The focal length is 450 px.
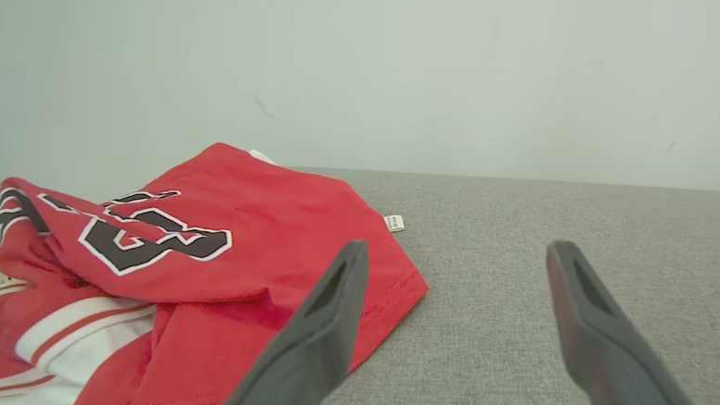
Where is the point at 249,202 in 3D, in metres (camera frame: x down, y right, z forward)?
(0.001, -0.079, 0.351)

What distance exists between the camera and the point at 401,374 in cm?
22.5

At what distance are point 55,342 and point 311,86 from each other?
457 millimetres

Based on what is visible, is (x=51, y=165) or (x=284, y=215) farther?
(x=51, y=165)

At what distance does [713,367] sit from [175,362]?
26.3 cm

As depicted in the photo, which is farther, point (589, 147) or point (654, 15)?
point (589, 147)

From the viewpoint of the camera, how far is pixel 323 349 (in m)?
0.082

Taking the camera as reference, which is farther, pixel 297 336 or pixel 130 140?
pixel 130 140

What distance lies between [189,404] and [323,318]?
14.9cm

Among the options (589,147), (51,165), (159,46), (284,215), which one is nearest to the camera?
(284,215)

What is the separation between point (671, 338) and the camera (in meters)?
0.222

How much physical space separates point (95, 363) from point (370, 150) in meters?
0.460

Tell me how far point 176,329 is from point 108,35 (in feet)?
1.817

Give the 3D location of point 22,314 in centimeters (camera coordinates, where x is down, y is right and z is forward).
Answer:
(5.0, -14.9, 22.7)

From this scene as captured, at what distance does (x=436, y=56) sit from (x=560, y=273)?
20.69 inches

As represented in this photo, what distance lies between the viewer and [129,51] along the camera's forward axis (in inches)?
25.62

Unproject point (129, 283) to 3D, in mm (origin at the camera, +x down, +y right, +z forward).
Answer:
(40, -112, 246)

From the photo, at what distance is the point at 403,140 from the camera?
625mm

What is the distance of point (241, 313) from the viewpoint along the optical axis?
9.33 inches

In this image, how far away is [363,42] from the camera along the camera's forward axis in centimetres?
58.3

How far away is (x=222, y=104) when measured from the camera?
0.656 meters

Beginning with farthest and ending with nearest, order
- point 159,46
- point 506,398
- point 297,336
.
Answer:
point 159,46
point 506,398
point 297,336

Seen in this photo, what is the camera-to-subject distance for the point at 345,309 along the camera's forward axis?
88 millimetres
